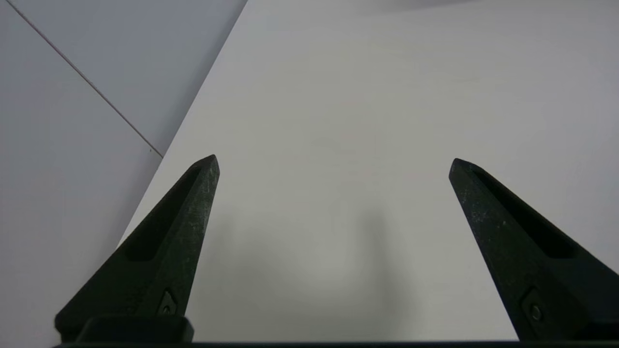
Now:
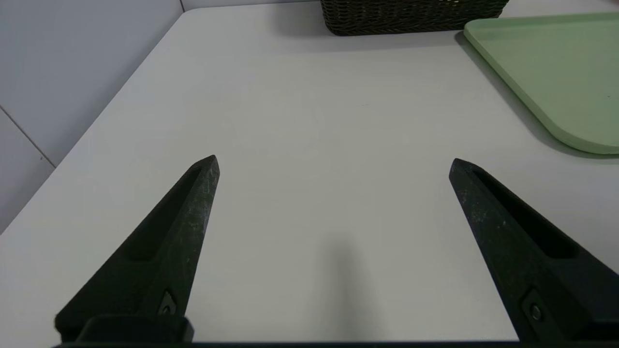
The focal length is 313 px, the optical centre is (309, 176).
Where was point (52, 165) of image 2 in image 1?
[160, 156]
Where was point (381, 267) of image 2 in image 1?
[492, 294]
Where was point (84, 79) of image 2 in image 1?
[177, 67]
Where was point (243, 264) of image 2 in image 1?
[335, 274]
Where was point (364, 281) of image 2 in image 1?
[470, 308]
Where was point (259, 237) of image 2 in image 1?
[351, 244]
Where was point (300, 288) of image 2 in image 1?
[396, 308]
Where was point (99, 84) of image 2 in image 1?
[190, 68]
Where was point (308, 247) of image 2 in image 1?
[405, 260]
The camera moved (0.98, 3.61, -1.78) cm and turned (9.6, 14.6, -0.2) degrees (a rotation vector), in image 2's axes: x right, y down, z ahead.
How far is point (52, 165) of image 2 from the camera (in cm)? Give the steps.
Match in image 1: (160, 156)
Lens distortion: small
With the camera's turn undone = (160, 156) rotated by (-9.6, -14.6, 0.2) degrees = (45, 209)
Shift in y = 209 - 165 = 44 px
Pixels from centre = 209 - 176 = 33 px
Depth = (focal length * move down - pixels from centre * move ahead) / shift = (313 * 3.61 - 33 * (-1.78)) / 44 = (1129.93 - (-58.74)) / 44 = 1188.67 / 44 = 27.0 cm
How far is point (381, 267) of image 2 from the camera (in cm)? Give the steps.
Match in image 1: (492, 294)
Lens distortion: small
With the camera's turn undone = (492, 294) rotated by (-9.6, -14.6, 0.2) degrees = (406, 342)
Shift in y = 342 - 267 = 75 px
Pixels from centre = 342 - 176 = 166 px
Depth = (focal length * move down - pixels from centre * move ahead) / shift = (313 * 3.61 - 166 * (-1.78)) / 75 = (1129.93 - (-295.48)) / 75 = 1425.41 / 75 = 19.0 cm
